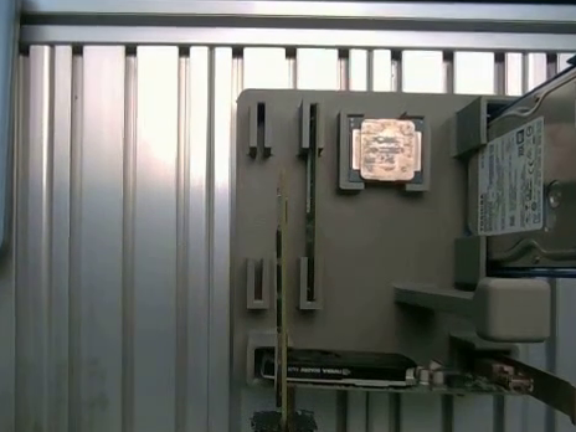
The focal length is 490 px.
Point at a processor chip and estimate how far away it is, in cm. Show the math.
Pixel: (389, 139)
Edges: (390, 119), (390, 180)
Size in pixels = 180 − 119 = 61 px
Physical size ≈ 4.3 cm
Distance from the camera = focal length × physical size ÷ size in pixels = 490 × 4.3 ÷ 61 = 34.5 cm
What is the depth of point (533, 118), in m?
0.272
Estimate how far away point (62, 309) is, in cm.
36.0
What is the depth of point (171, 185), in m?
0.362
